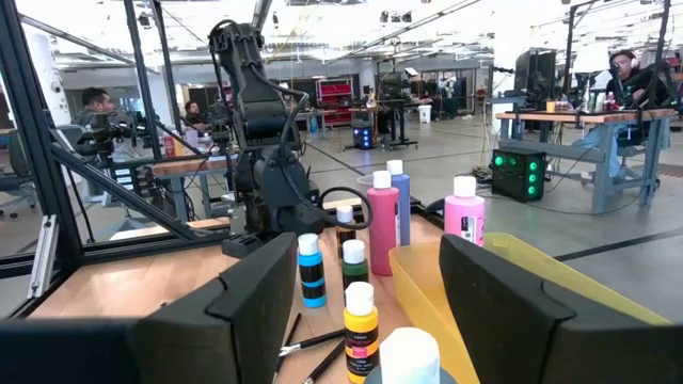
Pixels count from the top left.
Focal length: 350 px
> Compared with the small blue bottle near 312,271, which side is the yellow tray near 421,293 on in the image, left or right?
right
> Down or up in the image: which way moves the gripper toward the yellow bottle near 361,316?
down
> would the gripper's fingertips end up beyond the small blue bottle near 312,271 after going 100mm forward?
no
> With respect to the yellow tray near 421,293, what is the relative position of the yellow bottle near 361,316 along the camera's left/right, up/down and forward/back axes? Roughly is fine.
68mm left, 6mm down, 50mm back
